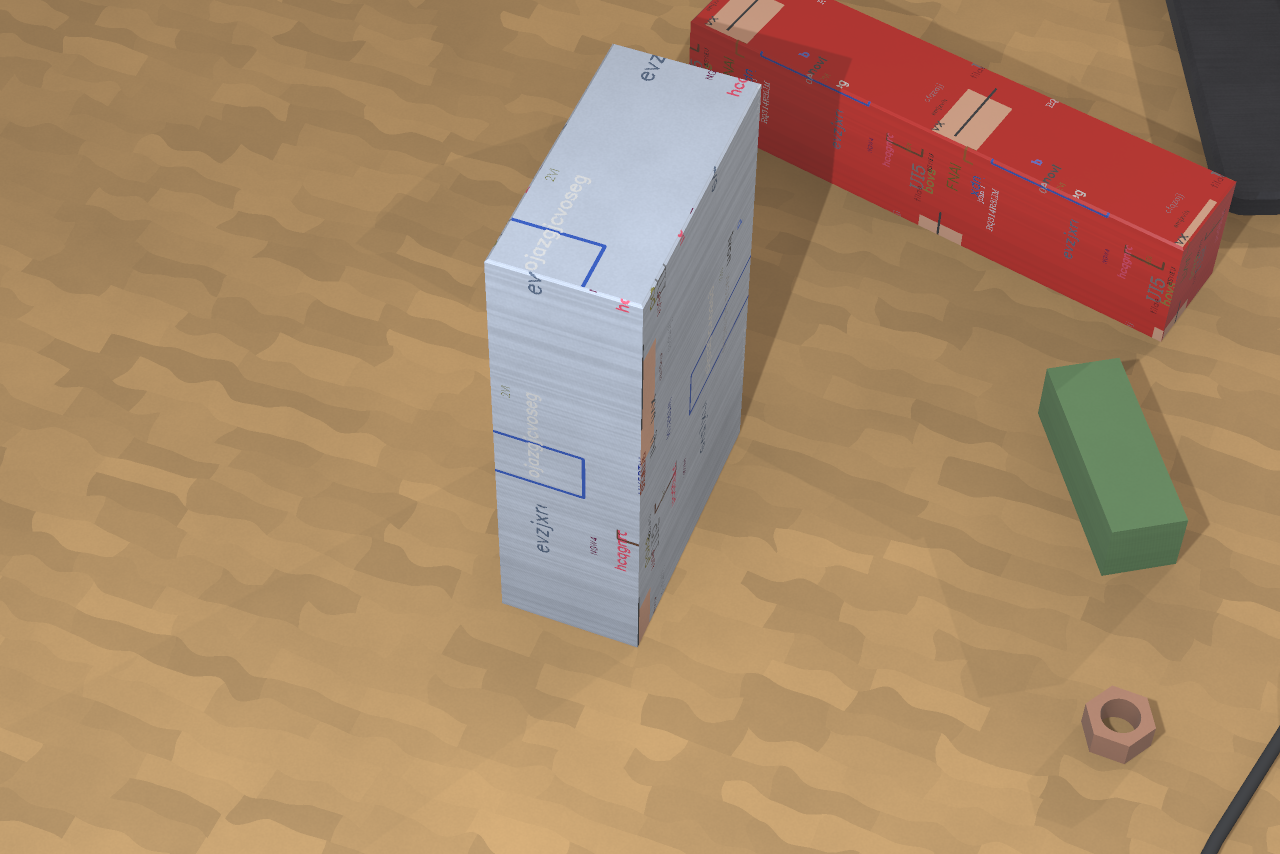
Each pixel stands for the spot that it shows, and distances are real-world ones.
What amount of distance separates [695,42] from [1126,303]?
0.182 m

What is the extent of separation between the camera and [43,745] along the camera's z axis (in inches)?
31.17

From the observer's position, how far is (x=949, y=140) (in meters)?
0.896

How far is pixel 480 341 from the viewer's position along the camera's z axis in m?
0.898

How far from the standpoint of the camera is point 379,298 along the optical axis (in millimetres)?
910

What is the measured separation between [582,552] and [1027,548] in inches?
6.03

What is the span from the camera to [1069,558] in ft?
2.758

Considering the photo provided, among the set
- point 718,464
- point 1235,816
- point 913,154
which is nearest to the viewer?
point 1235,816

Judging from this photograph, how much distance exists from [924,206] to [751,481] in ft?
0.437

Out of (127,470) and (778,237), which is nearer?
(127,470)

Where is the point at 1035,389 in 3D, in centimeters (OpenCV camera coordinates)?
(13.5, -1.3, 88.6)

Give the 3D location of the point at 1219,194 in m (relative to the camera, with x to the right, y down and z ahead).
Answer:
(0.196, -0.079, 0.880)

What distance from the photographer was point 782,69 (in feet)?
3.025

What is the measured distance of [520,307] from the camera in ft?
2.338

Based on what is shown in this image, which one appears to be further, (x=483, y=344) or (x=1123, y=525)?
(x=483, y=344)

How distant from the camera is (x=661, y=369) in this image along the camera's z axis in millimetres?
735

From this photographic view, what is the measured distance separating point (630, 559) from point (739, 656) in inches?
2.26
